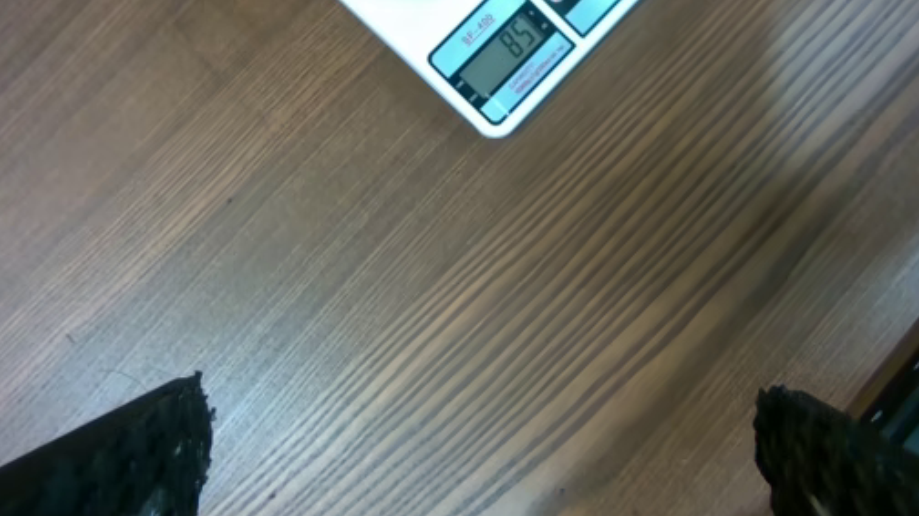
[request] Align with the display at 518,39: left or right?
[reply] right
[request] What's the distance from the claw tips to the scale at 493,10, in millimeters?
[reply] 277 millimeters
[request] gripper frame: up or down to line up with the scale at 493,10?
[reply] up
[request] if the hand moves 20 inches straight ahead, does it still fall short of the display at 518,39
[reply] no
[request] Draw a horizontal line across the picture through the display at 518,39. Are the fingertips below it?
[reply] yes
